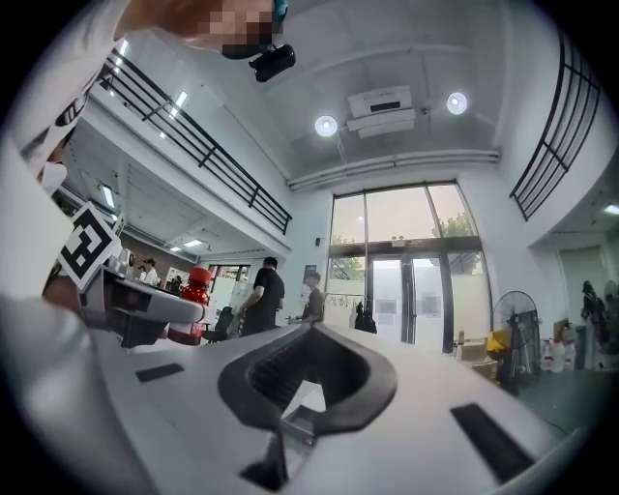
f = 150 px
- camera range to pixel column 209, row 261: 5.56 meters
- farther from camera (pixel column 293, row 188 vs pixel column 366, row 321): Pixel column 293, row 188
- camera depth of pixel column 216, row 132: 2.17 meters
